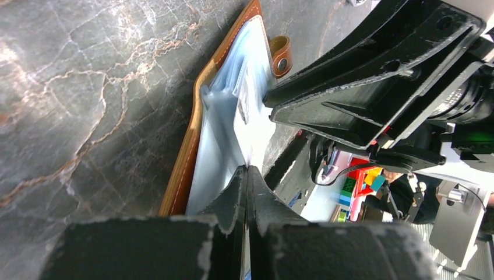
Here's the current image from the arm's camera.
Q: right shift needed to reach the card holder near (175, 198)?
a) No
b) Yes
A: a) No
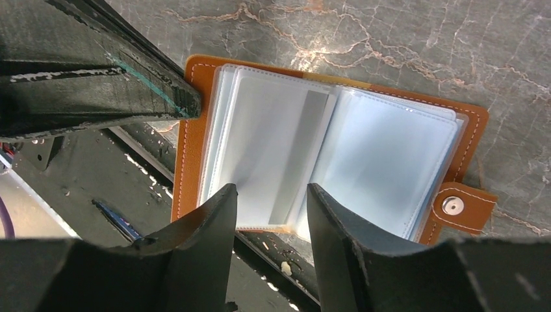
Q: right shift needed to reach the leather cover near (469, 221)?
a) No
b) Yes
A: b) Yes
